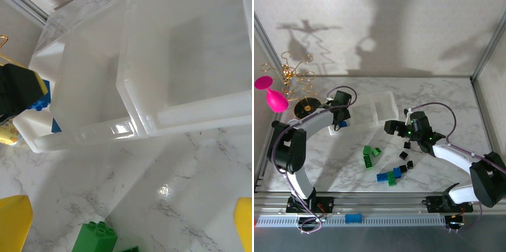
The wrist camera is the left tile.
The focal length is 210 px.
> Which direction and how far sideways to align the fingertips with the green brick seen at (95,236) (cm)?
Left 4.1 centimetres
> What forward advance puts the fingertips level with the green brick seen at (95,236) (cm)?
Around 8.3 centimetres
